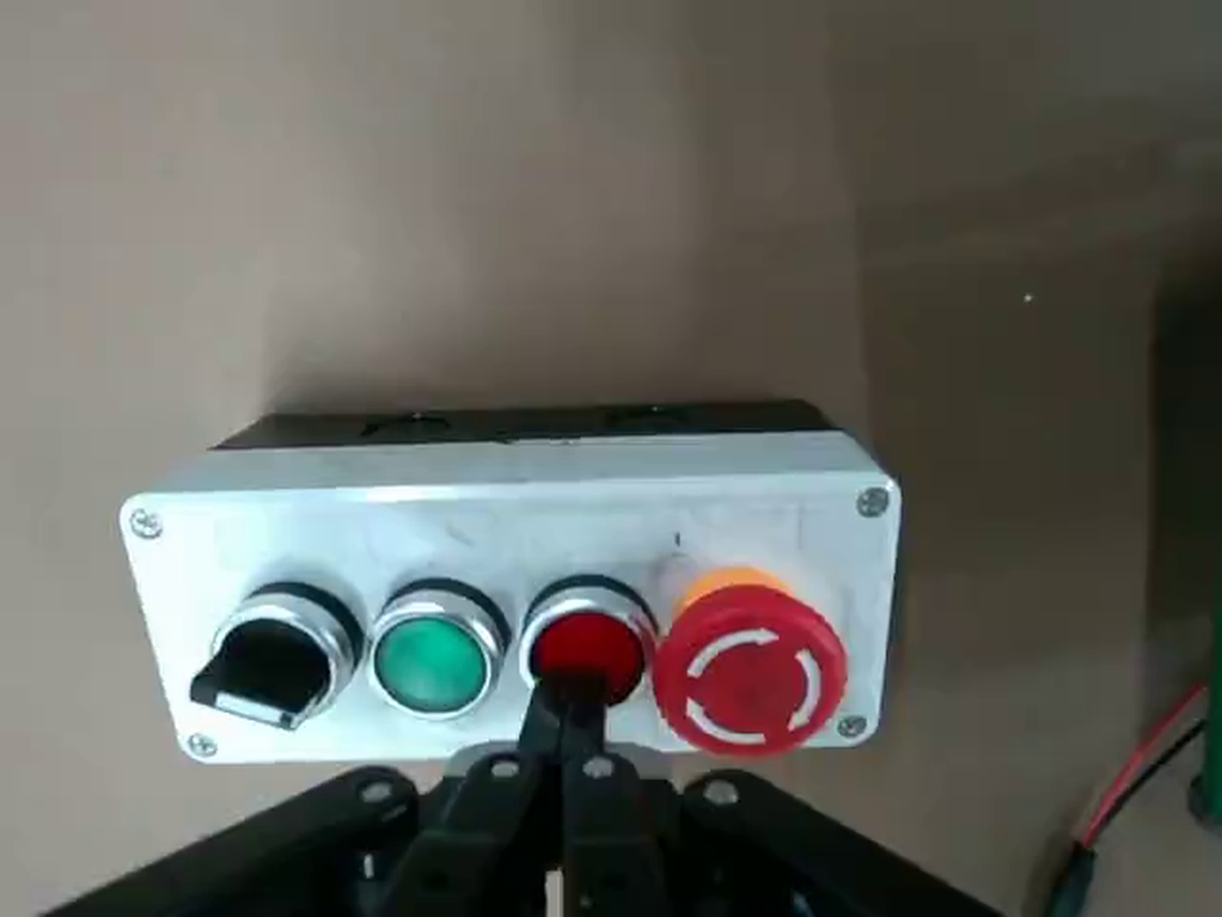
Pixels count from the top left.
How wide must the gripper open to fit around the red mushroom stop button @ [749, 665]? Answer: 1.5 in
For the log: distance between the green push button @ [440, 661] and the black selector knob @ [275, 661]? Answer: 1.3 in
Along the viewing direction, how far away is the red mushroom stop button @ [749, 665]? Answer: 5.7 in
